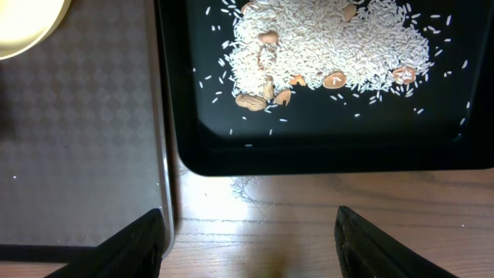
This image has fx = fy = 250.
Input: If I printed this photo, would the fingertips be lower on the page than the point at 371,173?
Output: Yes
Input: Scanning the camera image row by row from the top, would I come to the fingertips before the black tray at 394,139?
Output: No
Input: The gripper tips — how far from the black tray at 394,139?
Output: About 8.0 inches
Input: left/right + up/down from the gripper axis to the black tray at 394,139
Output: 5.5 inches right, 1.1 inches down
